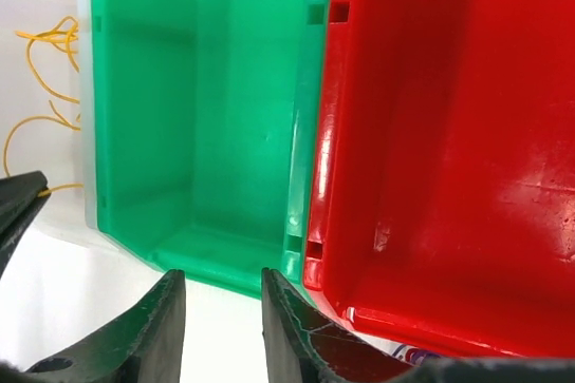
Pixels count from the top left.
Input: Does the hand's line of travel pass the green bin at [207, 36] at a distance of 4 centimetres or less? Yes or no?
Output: yes
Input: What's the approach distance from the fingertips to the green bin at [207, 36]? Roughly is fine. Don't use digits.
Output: eighteen centimetres
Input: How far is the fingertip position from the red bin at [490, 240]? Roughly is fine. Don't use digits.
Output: fifteen centimetres
